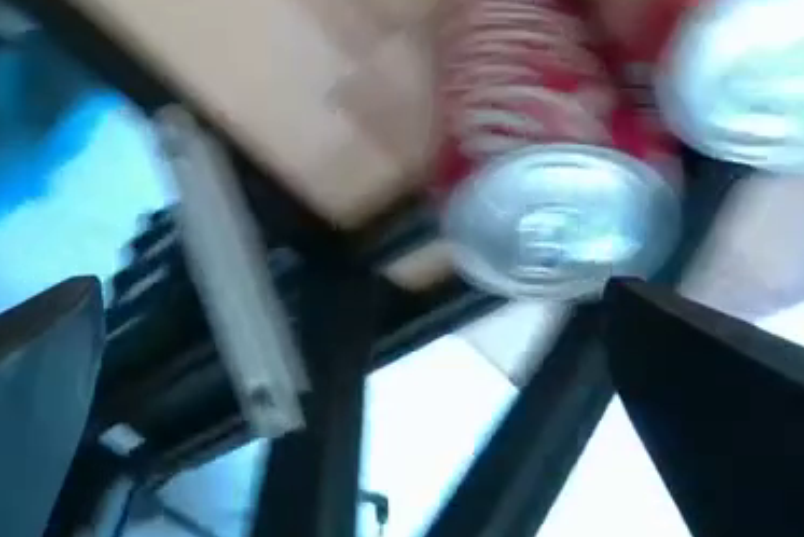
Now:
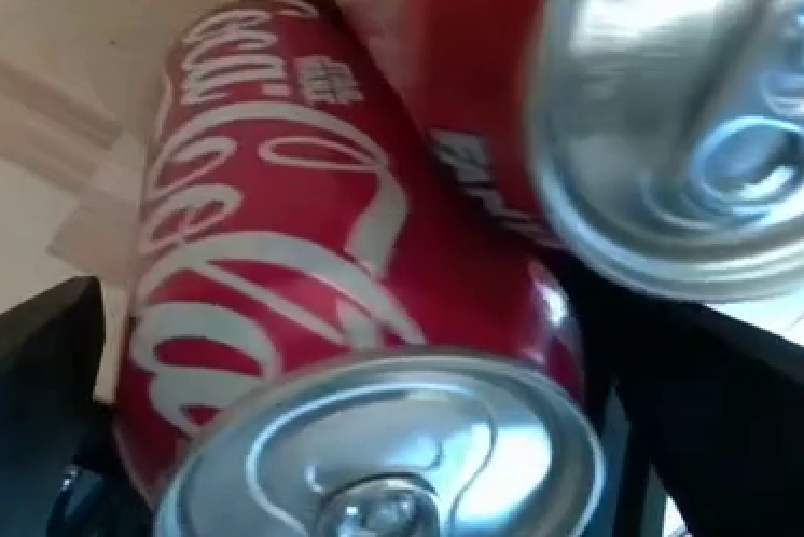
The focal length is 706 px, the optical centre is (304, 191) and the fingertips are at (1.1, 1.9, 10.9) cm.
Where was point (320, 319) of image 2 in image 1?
[559, 124]
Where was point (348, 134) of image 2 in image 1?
[581, 56]
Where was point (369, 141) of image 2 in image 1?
[592, 61]
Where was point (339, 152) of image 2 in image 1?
[576, 63]
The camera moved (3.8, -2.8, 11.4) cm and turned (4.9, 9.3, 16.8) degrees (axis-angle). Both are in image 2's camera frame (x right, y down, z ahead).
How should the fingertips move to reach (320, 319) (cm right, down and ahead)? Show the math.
Match in image 1: (559, 124)
Lens distortion: small
Corrected for the turn = (559, 124) rotated by (-4.9, -9.3, -16.8) degrees = (416, 134)
Shift in y = 134 − 319 = -185 px
Pixels from centre = 134 − 191 = -57 px
Depth = (focal length × move down − pixels from centre × move ahead) / shift = (706 × (-2.8) − (-57) × 11.4) / (-185) = (-1976.8 − (-649.8)) / (-185) = -1327 / (-185) = 7.2 cm
Right of the camera = (x − centre x) × depth / focal length = (320 − 304) × 7.2 / 706 = 0.2 cm
Down from the camera = (y − centre y) × depth / focal length = (319 − 191) × 7.2 / 706 = 1.3 cm
Offset = (right, down, depth) − fingertips = (0.2, 1.3, 7.2) − (1.1, 1.9, 10.9) = (-0.9, -0.6, -3.7) cm
Between the fingers? no
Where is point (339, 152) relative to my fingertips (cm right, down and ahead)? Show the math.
Match in image 1: (576, 63)
Lens distortion: small
Corrected for the turn = (576, 63) rotated by (-4.9, -9.3, -16.8) degrees = (413, 75)
Shift in y = 75 − 152 = -77 px
Pixels from centre = 75 − 191 = -116 px
Depth = (focal length × move down − pixels from centre × move ahead) / shift = (706 × (-2.8) − (-116) × 11.4) / (-77) = (-1976.8 − (-1322.4)) / (-77) = -654.4 / (-77) = 8.5 cm
Right of the camera = (x − centre x) × depth / focal length = (339 − 304) × 8.5 / 706 = 0.4 cm
Down from the camera = (y − centre y) × depth / focal length = (152 − 191) × 8.5 / 706 = -0.5 cm
Offset = (right, down, depth) − fingertips = (0.4, -0.5, 8.5) − (1.1, 1.9, 10.9) = (-0.7, -2.4, -2.4) cm
Between the fingers? no
